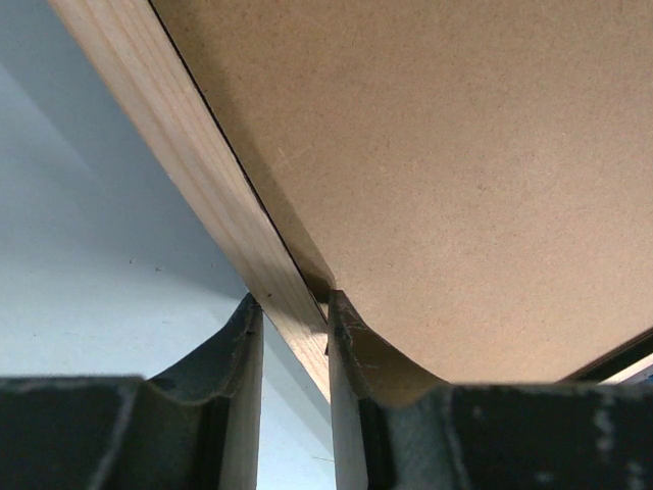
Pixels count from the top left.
Question: From where the camera is, is the spot at pixel (34, 32) the more distant one compared to the spot at pixel (241, 189)?
A) Yes
B) No
Answer: B

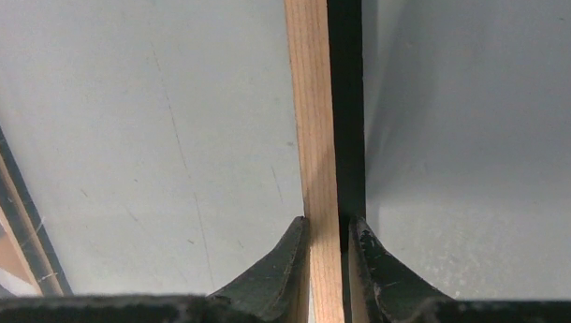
Question: From where the camera is, is the spot at pixel (443, 98) the more distant one compared to the spot at pixel (65, 39)?
A) Yes
B) No
Answer: B

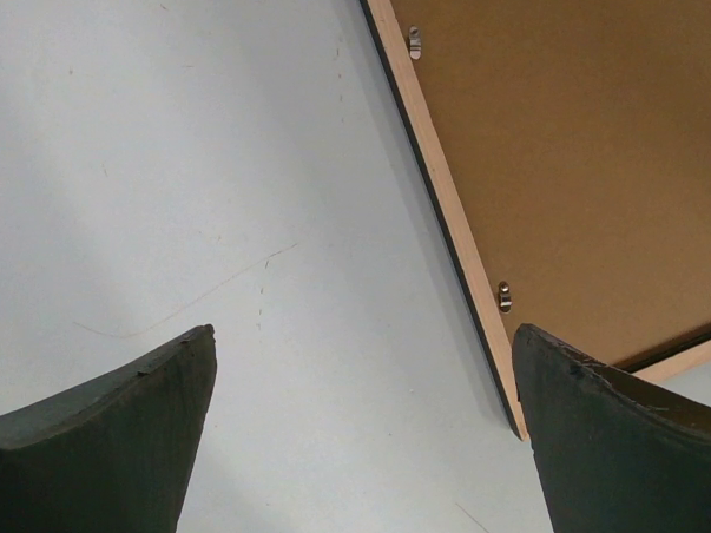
Question: From where the camera is, is the spot at pixel (308, 507) the more distant one compared to the spot at pixel (571, 357)?
A) No
B) Yes
Answer: B

